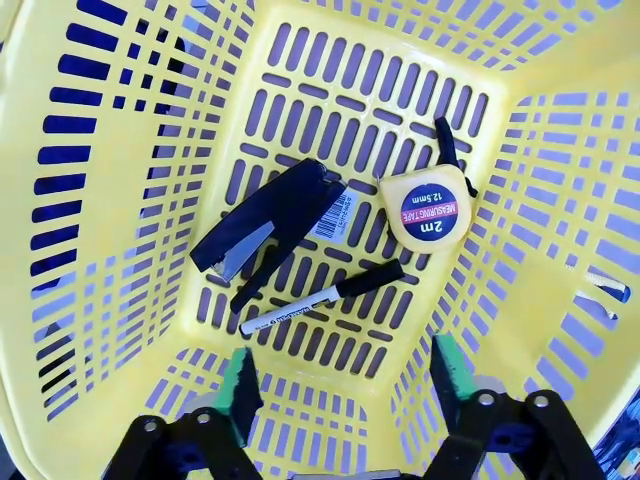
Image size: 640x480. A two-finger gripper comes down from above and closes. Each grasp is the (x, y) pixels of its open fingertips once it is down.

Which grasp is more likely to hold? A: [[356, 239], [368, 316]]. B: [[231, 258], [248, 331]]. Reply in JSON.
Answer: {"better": "A", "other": "off_balance"}

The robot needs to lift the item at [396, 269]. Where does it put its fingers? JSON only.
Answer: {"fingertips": [[291, 273], [349, 317]]}

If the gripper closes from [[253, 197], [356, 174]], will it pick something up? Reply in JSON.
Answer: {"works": false, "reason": "finger_hits_object"}

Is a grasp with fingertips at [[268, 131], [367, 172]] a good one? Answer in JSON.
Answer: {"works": false, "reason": "slips"}

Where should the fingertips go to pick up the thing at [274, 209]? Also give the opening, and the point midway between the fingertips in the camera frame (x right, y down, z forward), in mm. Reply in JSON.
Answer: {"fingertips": [[251, 170], [325, 240]], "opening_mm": 72, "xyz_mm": [-21, -27, 254]}

